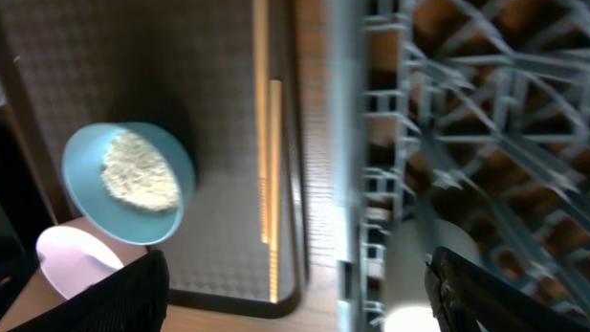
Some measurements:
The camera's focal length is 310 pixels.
Prompt: Which one's nearer, the surface at (313, 189) or the surface at (521, 237)?
Response: The surface at (521, 237).

Prompt: Depth-wise, which is further back, the surface at (493, 244) or the surface at (12, 280)?
Response: The surface at (493, 244).

Prompt: Judging from the image, how far is the surface at (168, 51) from the surface at (386, 219)? A rough figure will do.
Response: 242 mm.

